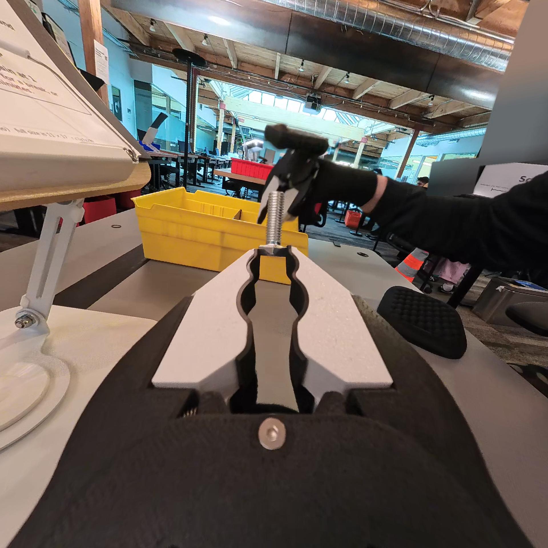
Which object, the point at 435,286 or the point at 132,10, has more distance to the camera? The point at 132,10
So how far is the point at 346,68 from the point at 435,286? Report lengths in metres. A rough figure will do. 3.4 metres
How far from the camera would you say the point at 346,68 is? Report lengths in metres. A rough figure will do. 3.5 metres
